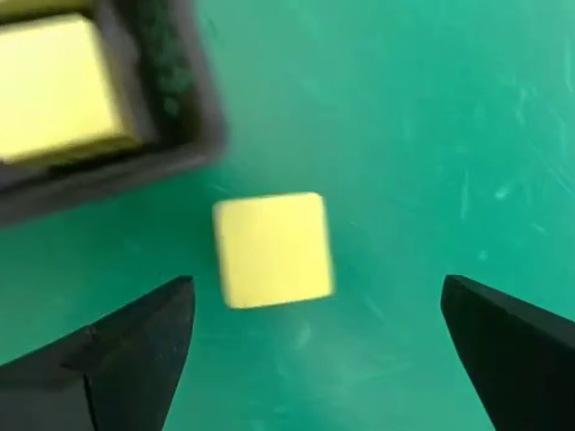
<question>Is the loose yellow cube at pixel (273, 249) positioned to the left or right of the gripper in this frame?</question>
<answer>Left.</answer>
